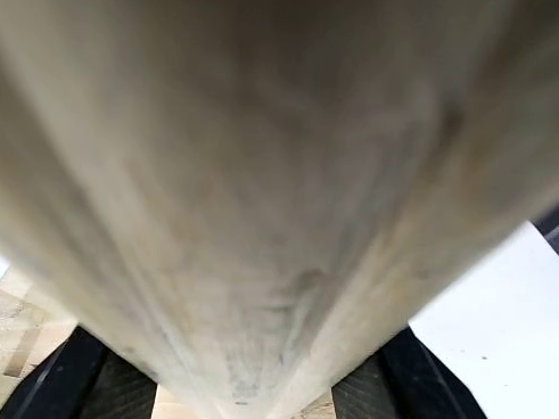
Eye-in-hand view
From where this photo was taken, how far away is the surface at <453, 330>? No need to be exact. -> 21cm
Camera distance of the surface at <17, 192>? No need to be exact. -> 4cm
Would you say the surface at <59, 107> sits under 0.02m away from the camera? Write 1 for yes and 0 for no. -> 0
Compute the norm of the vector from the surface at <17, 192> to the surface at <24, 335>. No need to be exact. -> 23cm
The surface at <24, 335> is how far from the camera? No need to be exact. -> 20cm
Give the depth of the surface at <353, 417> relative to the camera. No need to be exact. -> 7cm
